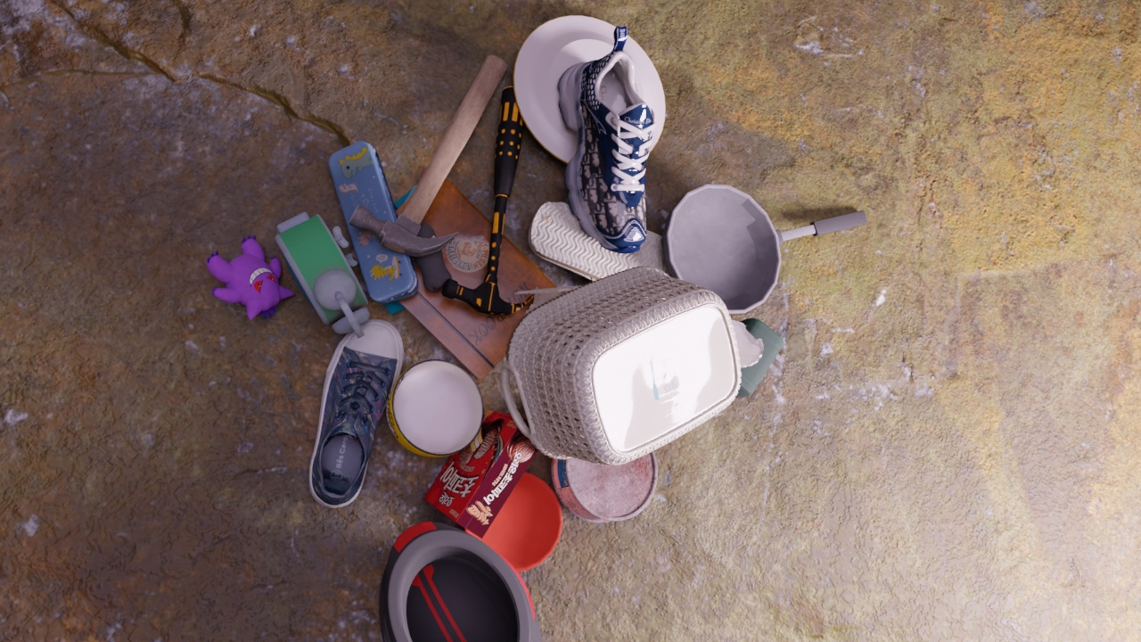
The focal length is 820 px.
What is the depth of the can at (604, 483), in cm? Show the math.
Opposite edges: (554, 490), (657, 484)
Actual span across the line of sight ≈ 13.1 cm
Apparent span = √((657 - 554)² + (490 - 484)²) = 103 px
Distance from the camera = focal length × actual span / apparent span = 820 × 13.1 / 103 = 104.3 cm
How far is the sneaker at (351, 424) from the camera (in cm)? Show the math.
Opposite edges: (380, 319), (320, 503)
Actual span across the line of sight ≈ 23.2 cm
Apparent span = √((380 - 320)² + (503 - 319)²) = 194 px
Distance from the camera = focal length × actual span / apparent span = 820 × 23.2 / 194 = 98.1 cm
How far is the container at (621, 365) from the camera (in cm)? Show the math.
Opposite edges: (503, 365), (741, 366)
Actual span across the line of sight ≈ 25.8 cm
Apparent span = √((741 - 503)² + (366 - 365)²) = 238 px
Distance from the camera = focal length × actual span / apparent span = 820 × 25.8 / 238 = 88.9 cm
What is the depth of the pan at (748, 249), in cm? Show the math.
Opposite edges: (686, 192), (860, 225)
Actual span across the line of sight ≈ 24.5 cm
Apparent span = √((860 - 686)² + (225 - 192)²) = 177 px
Distance from the camera = focal length × actual span / apparent span = 820 × 24.5 / 177 = 113.5 cm
